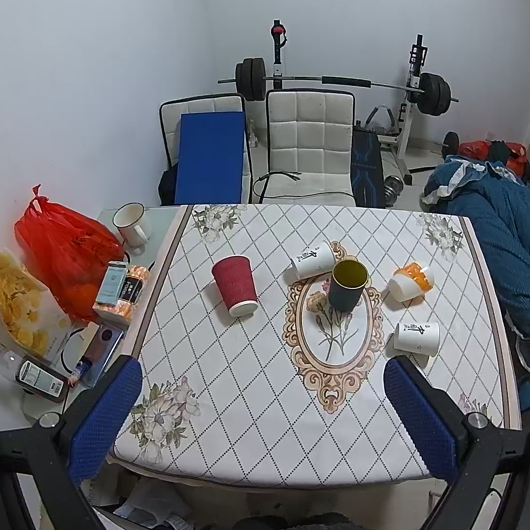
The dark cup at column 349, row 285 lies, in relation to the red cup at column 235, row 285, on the right side of it in the image.
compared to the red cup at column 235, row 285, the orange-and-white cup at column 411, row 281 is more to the right in this shot.
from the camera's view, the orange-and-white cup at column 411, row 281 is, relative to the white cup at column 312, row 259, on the right.
